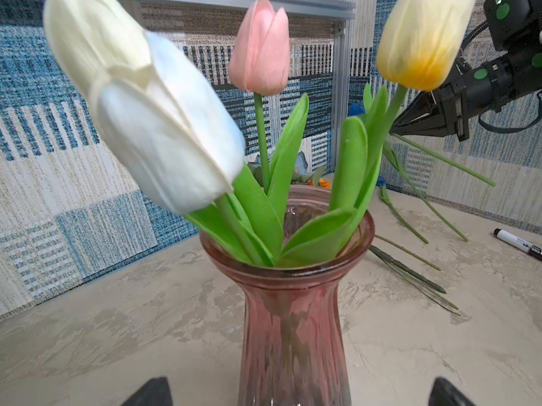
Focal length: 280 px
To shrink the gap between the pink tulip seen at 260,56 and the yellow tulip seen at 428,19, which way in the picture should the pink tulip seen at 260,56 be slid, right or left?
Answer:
right
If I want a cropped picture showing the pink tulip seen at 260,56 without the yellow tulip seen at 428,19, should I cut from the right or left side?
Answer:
right
